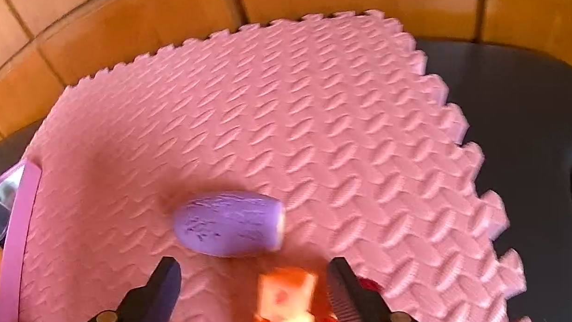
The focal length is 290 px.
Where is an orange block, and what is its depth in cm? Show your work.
Location: (286, 291)
Edges: (258, 292), (312, 295)
Size in pixels = sqrt((312 - 258)**2 + (295 - 292)**2) = 54 px
True size ~ 2.4 cm
Distance = focal length * true size / size in pixels = 290 * 2.4 / 54 = 12.9 cm
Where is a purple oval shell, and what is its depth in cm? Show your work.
Location: (224, 224)
Edges: (228, 191), (228, 256)
Size in pixels = 256 - 191 = 65 px
True size ~ 4.0 cm
Distance = focal length * true size / size in pixels = 290 * 4.0 / 65 = 17.8 cm
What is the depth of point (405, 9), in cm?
31.7
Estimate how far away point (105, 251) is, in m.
0.209
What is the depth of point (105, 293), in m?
0.186
